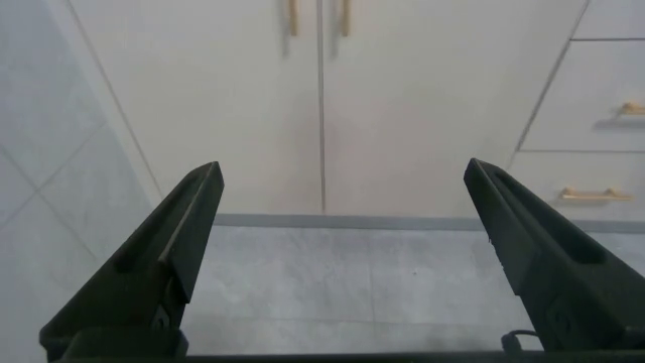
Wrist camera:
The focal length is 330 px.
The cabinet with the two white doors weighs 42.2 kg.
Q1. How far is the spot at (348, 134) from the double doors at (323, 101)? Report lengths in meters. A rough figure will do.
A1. 0.09 metres

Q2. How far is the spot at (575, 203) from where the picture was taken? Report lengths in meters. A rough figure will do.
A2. 0.78 metres

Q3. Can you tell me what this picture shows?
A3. Two black gripper fingers are held open in front of white cabinets with gold-coloured handles, above a light grey tiled floor.

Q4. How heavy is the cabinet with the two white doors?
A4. 42.2 kg

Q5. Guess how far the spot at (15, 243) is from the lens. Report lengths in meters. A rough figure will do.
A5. 0.48 metres

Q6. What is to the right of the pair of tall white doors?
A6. White drawers

